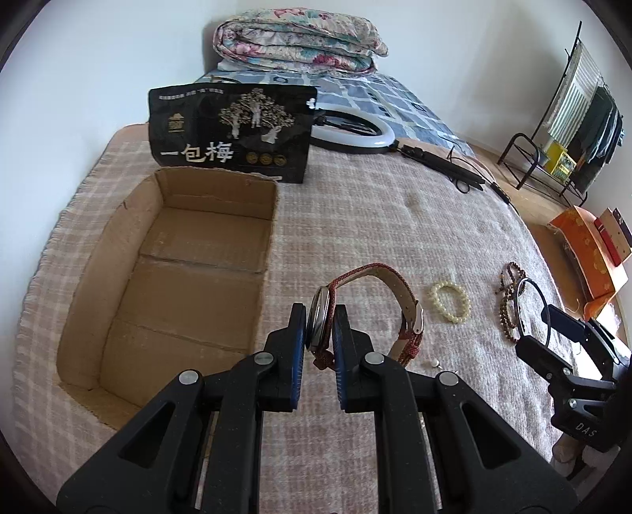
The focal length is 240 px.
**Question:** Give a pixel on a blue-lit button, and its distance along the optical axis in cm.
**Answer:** I don't see any blue-lit button in this image.

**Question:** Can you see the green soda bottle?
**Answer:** no

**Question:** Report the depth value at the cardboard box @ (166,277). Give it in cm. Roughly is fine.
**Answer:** 22 cm

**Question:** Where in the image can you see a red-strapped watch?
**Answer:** (371,312)

